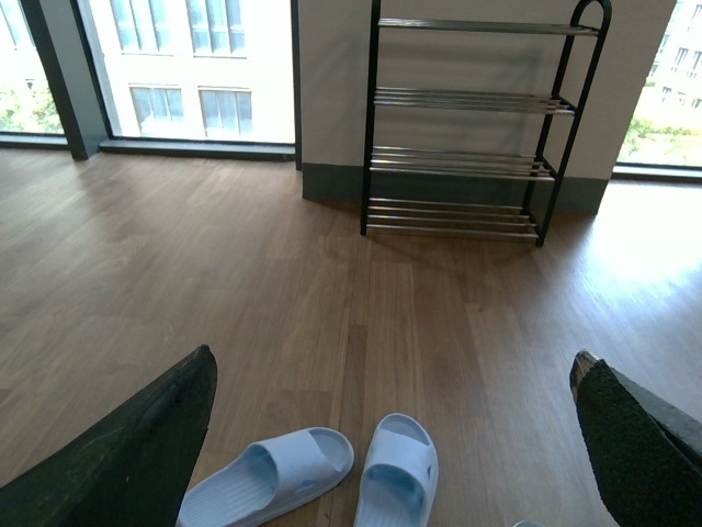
how far between point x=431, y=373 and point x=343, y=327
Answer in mm. -> It's about 201 millimeters.
Where along the depth axis is point x=144, y=370, counting from the camera? Answer in mm. -> Estimated at 782 millimeters.
Estimate the camera's range to point x=210, y=262. Answer in mm. -> That's 1114 millimeters.
Give me the direct distance from point x=433, y=245 to point x=115, y=264. Answer in mm. -> Around 835 millimeters.
For the log: distance between point x=210, y=262 and point x=144, y=370? Answer in mm. -> I'd say 386 millimeters.
the depth at point x=433, y=245? Answer in mm. -> Point x=433, y=245 sits about 1199 millimeters away.
Could you estimate how far point x=591, y=270 is from the camera? Answer in mm. -> That's 1088 millimeters.
